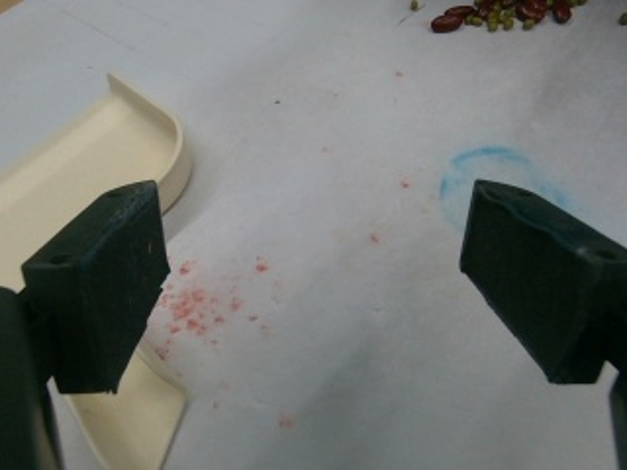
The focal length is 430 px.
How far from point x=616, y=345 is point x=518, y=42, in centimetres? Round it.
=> 19 cm
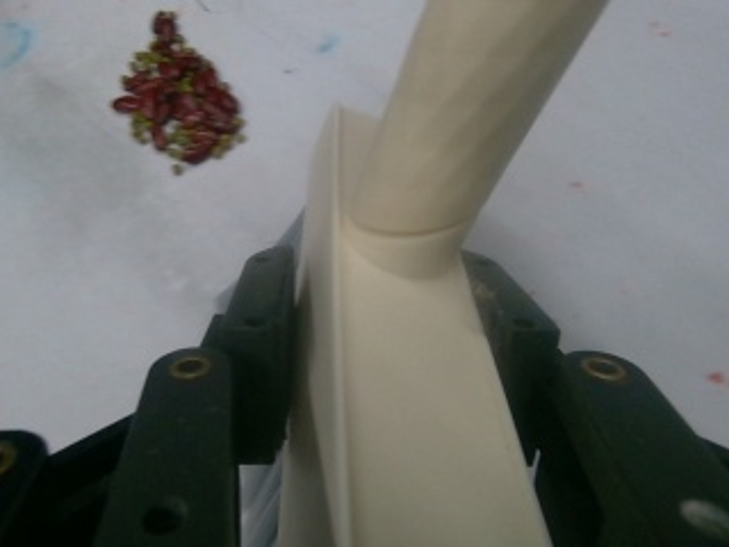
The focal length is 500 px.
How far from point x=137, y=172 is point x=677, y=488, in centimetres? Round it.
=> 23 cm
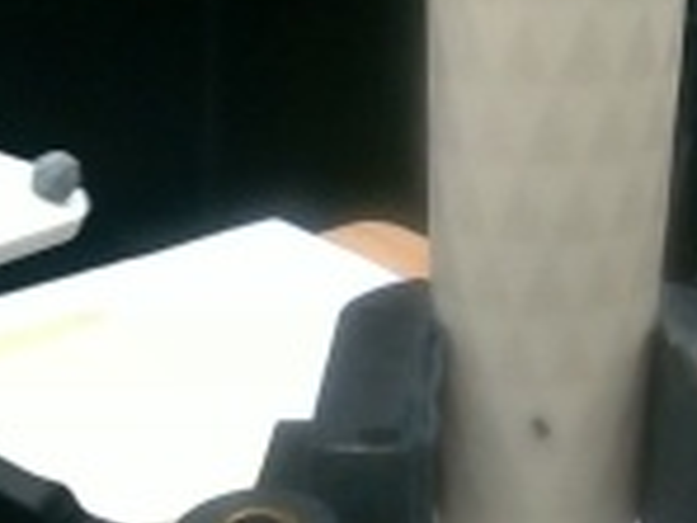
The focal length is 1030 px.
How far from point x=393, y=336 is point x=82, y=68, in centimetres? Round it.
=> 120 cm
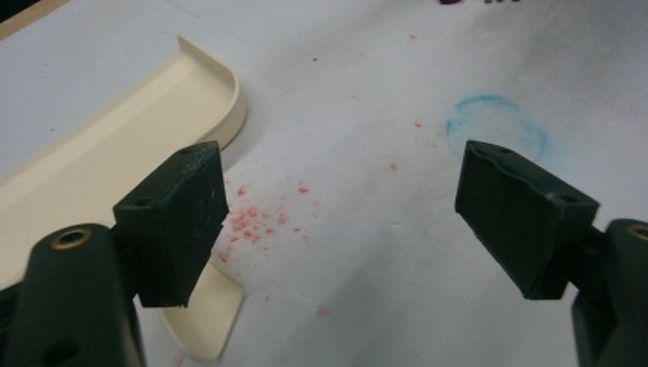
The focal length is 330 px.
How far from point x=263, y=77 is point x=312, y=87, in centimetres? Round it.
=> 4 cm
